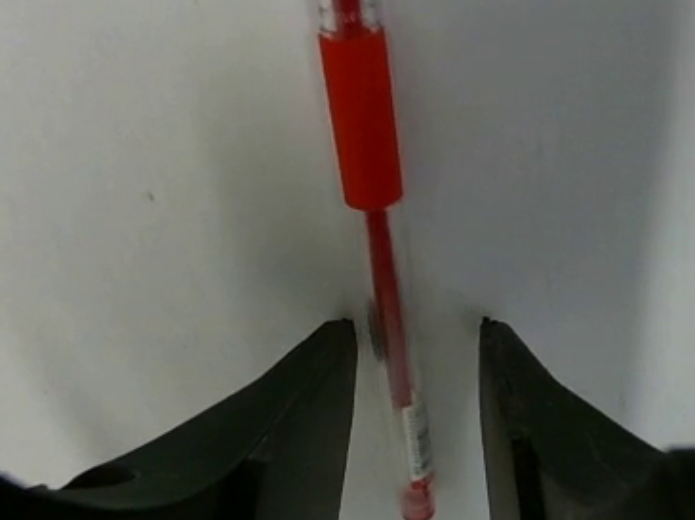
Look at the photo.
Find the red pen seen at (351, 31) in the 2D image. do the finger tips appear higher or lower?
Lower.

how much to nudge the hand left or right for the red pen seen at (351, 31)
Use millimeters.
Left by 8 mm.

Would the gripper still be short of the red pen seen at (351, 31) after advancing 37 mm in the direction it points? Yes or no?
No.

